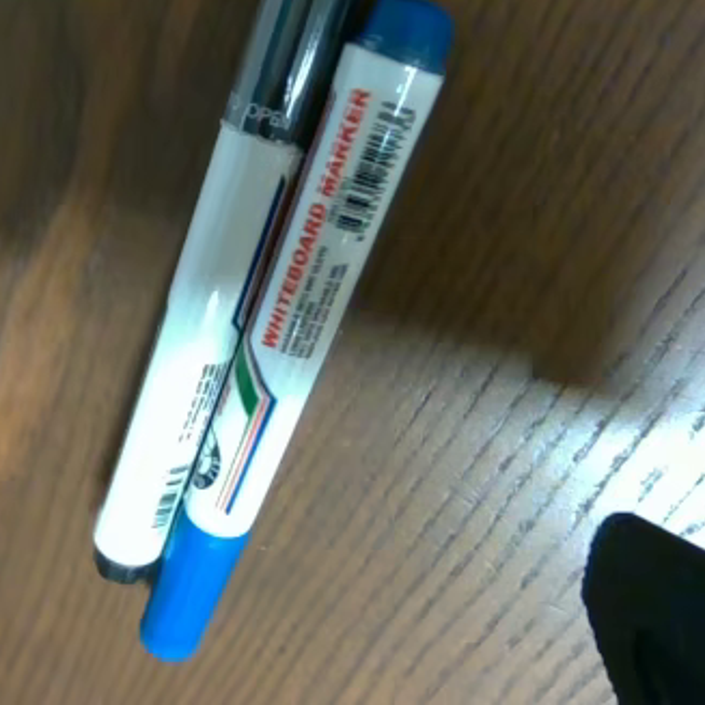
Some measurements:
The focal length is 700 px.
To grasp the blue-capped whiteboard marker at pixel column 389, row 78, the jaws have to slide right.
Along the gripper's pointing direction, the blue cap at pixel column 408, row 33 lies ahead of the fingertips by 0.039 m.
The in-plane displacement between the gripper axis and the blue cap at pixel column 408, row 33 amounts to 0.023 m right and 0.066 m up.
